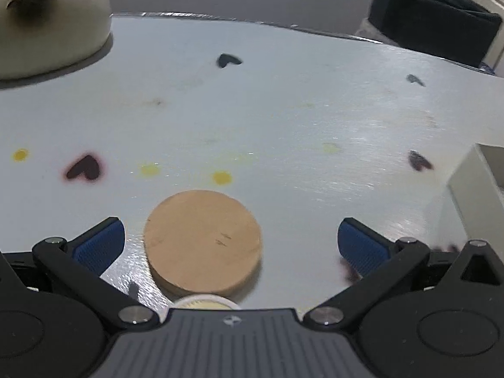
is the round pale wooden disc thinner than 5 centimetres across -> no
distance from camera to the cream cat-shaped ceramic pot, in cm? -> 25.4 centimetres
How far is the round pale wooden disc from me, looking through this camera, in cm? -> 17.4 centimetres
